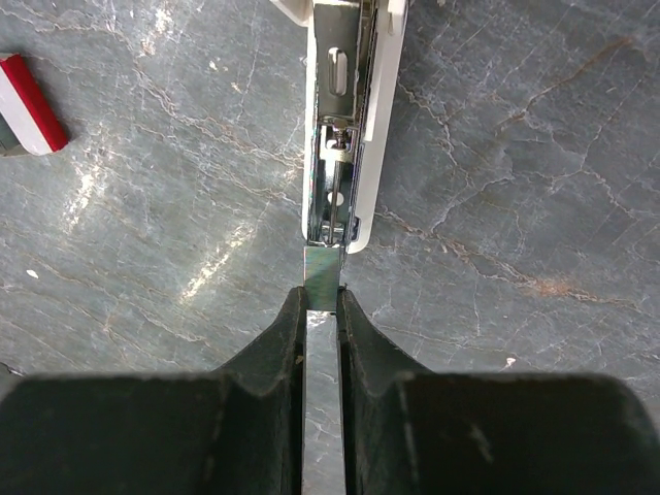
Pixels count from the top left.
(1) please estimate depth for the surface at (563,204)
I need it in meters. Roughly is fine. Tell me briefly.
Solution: Somewhere near 0.16 metres.
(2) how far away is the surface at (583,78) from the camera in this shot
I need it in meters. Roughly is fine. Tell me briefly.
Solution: 0.13 metres from the camera.
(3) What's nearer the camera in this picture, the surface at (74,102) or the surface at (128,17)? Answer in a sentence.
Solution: It looks like the surface at (128,17) is nearer.
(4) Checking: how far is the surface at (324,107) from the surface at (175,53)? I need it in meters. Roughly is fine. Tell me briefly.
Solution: Around 0.07 metres, point to point.
